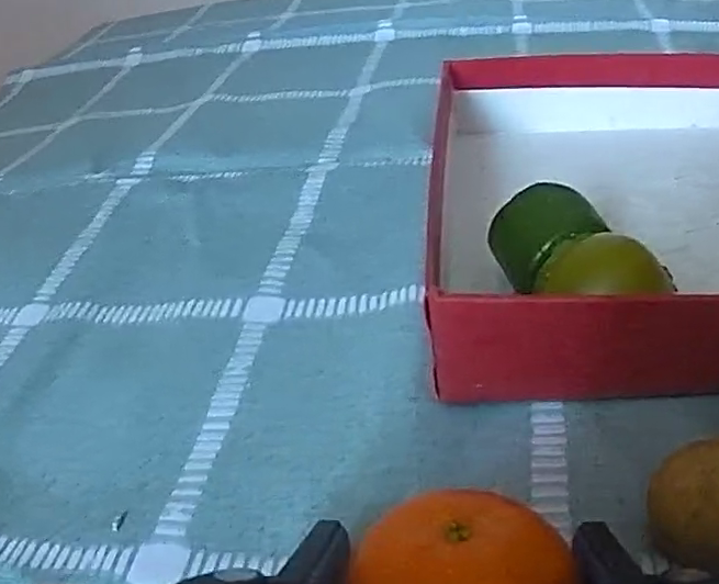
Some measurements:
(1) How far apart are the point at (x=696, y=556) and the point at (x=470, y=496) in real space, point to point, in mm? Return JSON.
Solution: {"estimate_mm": 54}
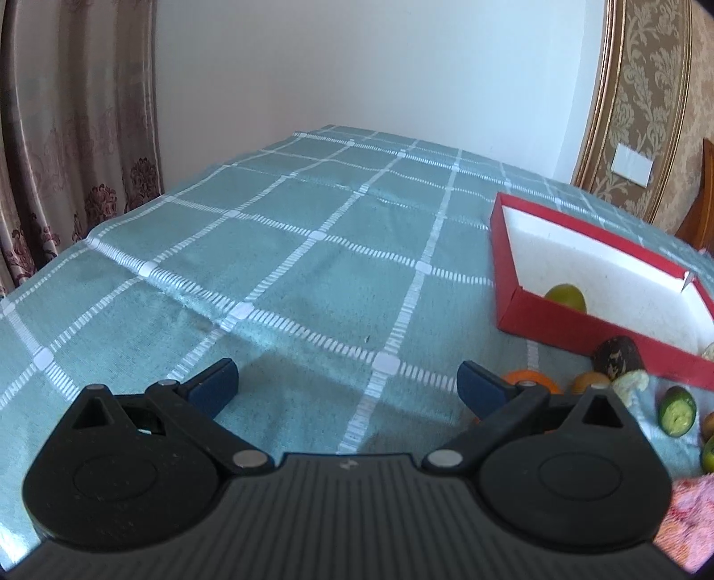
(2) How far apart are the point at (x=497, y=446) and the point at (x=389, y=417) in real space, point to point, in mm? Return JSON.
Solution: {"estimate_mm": 85}
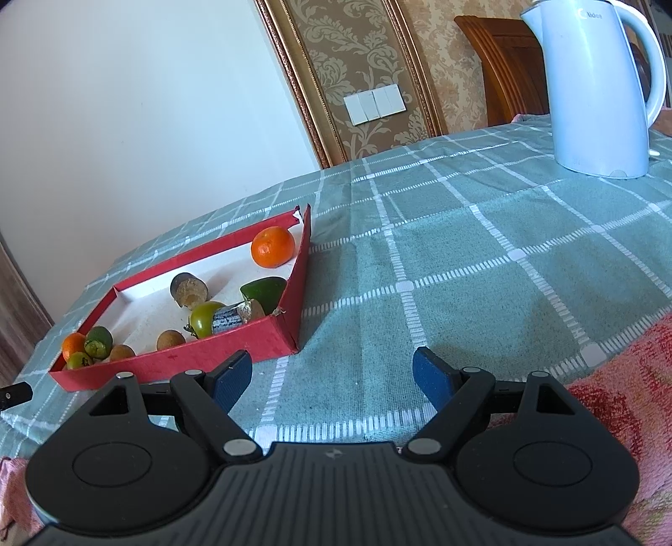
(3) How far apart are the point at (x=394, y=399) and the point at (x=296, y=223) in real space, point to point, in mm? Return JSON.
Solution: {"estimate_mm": 247}
